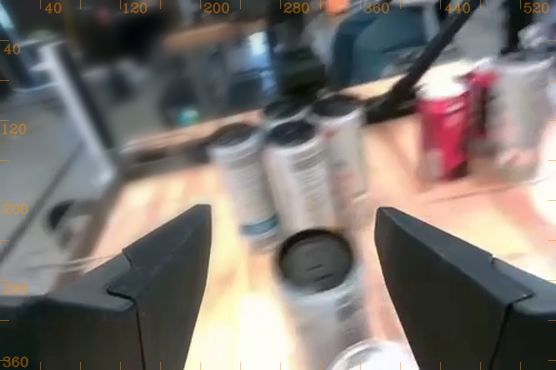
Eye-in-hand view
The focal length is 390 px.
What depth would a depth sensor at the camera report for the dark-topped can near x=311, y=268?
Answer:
0.245 m
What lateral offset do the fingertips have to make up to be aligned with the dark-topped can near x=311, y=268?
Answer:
right: 0.021 m
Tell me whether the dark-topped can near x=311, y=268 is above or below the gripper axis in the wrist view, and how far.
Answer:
down: 0.094 m
